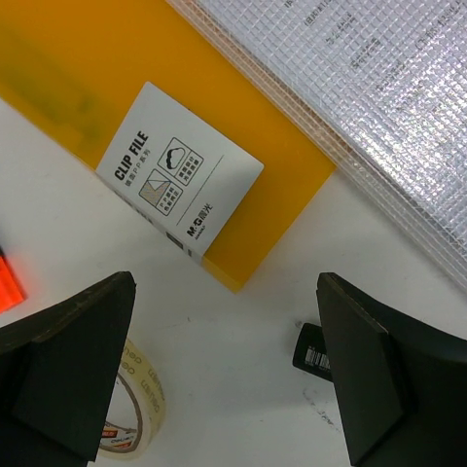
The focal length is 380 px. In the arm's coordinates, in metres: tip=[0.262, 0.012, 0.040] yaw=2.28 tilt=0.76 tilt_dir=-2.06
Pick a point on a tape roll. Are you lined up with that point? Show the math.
Tape roll: pixel (134, 409)
Spot straight below the gripper: (252, 258)
Error right in the picture: about -0.076 m
Error up in the picture: about -0.102 m
Picture right, in the arm's axes = (cos(yaw), sin(yaw)) = (cos(2.28), sin(2.28)) = (-0.651, 0.759)
Picture up, in the arm's axes = (-sin(yaw), cos(yaw)) = (-0.759, -0.651)
Move = error right * picture right + error up * picture up = -0.076 * (-0.651, 0.759) + (-0.102) * (-0.759, -0.651) = (0.127, 0.009) m
Goal = tip + move = (0.262, 0.012) + (0.127, 0.009) = (0.389, 0.021) m
Length of the move = sqrt(0.127^2 + 0.009^2) = 0.127 m
Lined up (within 0.02 m)? 0.127 >= 0.02, so no
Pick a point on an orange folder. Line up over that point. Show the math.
Orange folder: pixel (71, 78)
Spot straight below the gripper: (252, 258)
Error right in the picture: about -0.095 m
Error up in the picture: about 0.088 m
Picture right, in the arm's axes = (cos(yaw), sin(yaw)) = (cos(2.28), sin(2.28)) = (-0.651, 0.759)
Picture up, in the arm's axes = (-sin(yaw), cos(yaw)) = (-0.759, -0.651)
Move = error right * picture right + error up * picture up = -0.095 * (-0.651, 0.759) + 0.088 * (-0.759, -0.651) = (-0.005, -0.129) m
Goal = tip + move = (0.262, 0.012) + (-0.005, -0.129) = (0.257, -0.117) m
Length of the move = sqrt((-0.005)^2 + (-0.129)^2) = 0.129 m
Lined up to begin with (within 0.02 m)? 0.129 >= 0.02, so no
